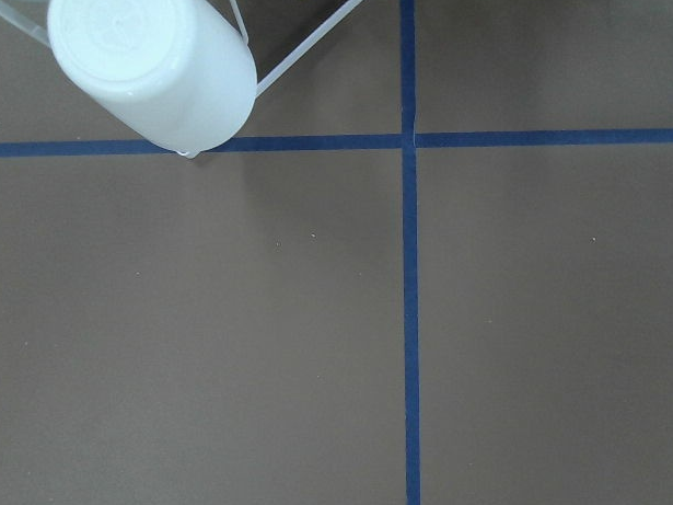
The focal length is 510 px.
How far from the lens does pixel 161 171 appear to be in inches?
14.00

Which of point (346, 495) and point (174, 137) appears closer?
point (174, 137)

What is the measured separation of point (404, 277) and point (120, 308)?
0.661ft

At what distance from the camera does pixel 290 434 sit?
1.187 ft

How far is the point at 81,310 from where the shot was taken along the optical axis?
0.36 meters

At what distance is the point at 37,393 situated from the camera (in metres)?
0.36

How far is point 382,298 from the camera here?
356 millimetres

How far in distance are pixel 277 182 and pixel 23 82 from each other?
0.19 metres

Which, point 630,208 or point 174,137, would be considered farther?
point 630,208

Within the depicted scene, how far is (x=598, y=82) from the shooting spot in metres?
0.34

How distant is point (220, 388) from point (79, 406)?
10.4 centimetres

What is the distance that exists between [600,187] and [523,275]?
0.08 meters

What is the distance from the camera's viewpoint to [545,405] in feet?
1.17

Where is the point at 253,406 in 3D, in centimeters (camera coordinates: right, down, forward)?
(-5.9, 11.0, 36.2)

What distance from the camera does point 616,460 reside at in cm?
35.7

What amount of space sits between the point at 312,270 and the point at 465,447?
0.544 ft

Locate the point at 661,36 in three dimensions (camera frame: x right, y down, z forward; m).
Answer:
(0.219, -0.145, 0.342)

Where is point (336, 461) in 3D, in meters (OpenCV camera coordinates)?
(0.000, 0.149, 0.362)

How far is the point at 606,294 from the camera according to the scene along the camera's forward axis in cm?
35.1

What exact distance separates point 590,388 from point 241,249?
263mm
